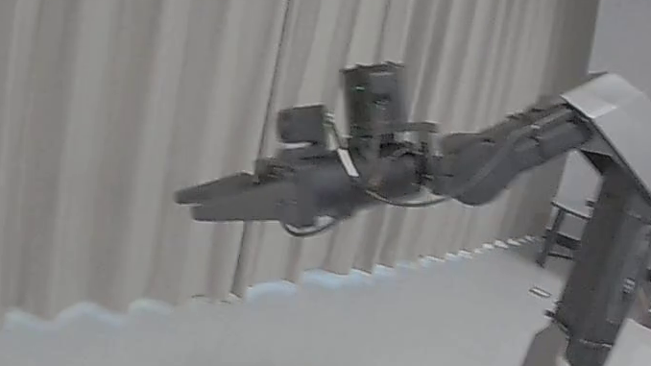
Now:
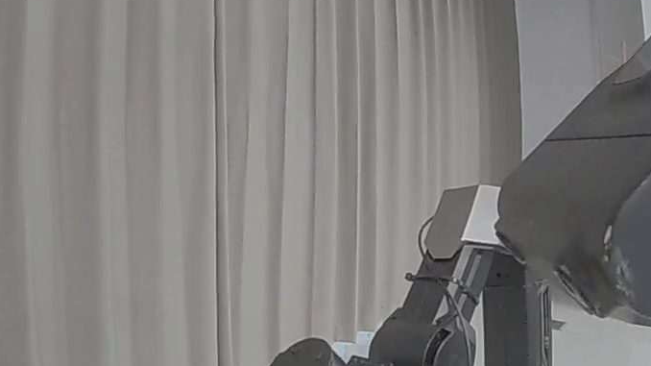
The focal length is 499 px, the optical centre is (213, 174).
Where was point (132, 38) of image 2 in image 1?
out of view
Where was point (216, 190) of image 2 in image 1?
[271, 89]
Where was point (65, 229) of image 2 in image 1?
[115, 96]
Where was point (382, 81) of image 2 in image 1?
[456, 20]
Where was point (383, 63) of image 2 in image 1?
[460, 2]
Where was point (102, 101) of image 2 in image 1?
out of view
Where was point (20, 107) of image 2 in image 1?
out of view
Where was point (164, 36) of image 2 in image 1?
out of view
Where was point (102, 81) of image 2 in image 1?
out of view
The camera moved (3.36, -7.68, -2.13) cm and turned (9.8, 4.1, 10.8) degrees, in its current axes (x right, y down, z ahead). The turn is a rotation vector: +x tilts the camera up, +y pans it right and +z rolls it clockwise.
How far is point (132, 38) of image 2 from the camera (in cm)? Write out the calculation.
In image 1: out of view, so can't triangulate
Depth by eye ≈ 153.1 cm
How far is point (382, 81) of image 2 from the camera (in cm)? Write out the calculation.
In image 1: (456, 20)
Lens distortion: too large to triangulate
Depth by eye ≈ 242.9 cm
